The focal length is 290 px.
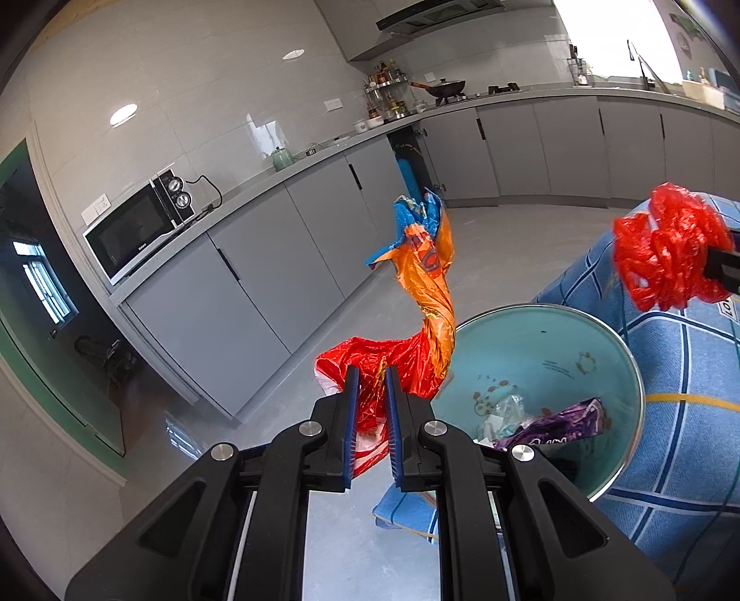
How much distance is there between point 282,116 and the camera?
5.134 feet

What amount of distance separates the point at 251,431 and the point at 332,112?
7.163 ft

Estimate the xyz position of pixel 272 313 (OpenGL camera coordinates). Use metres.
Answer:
(-0.413, -0.041, -1.156)

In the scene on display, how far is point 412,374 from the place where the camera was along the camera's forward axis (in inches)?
4.81

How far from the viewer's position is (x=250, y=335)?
108.9 centimetres

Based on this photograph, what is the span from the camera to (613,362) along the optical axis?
0.187 m

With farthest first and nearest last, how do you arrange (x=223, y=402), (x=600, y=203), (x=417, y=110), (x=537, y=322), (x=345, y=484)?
(x=417, y=110), (x=600, y=203), (x=223, y=402), (x=537, y=322), (x=345, y=484)

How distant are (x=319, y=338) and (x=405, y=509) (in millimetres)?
1077

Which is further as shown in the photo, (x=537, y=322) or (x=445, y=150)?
(x=445, y=150)

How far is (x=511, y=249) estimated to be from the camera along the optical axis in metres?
1.391

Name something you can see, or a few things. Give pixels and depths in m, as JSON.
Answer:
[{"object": "orange-and-blue wrapper", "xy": [428, 273], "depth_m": 0.141}]

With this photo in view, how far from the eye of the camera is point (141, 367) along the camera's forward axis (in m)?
2.125

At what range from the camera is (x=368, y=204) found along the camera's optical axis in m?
1.473

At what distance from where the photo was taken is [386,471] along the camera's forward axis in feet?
2.476

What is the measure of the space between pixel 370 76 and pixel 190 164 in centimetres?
181.5

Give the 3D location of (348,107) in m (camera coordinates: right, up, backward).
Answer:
(-0.178, 1.600, -1.934)

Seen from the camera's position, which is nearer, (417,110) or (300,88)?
(300,88)

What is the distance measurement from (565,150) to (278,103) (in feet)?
6.172
